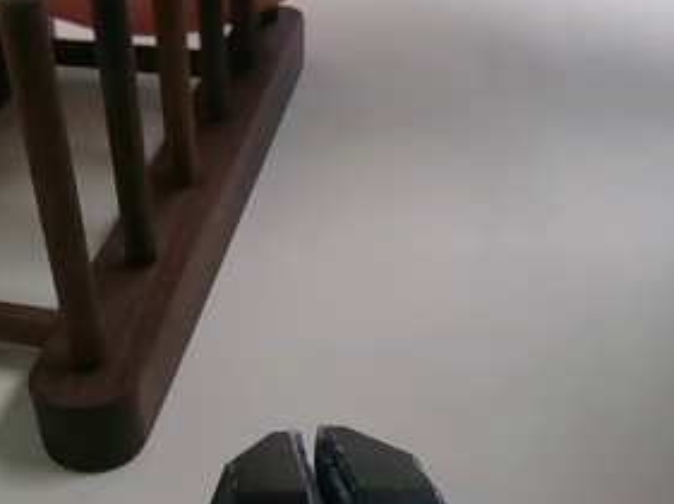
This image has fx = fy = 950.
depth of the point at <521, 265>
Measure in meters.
~0.264 m
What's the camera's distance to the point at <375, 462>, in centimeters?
~8.4 cm
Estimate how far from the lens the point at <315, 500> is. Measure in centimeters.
~7.8 cm
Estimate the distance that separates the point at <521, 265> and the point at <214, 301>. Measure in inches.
~3.3 in
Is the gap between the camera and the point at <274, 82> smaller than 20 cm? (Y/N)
N
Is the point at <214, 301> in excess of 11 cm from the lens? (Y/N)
Y
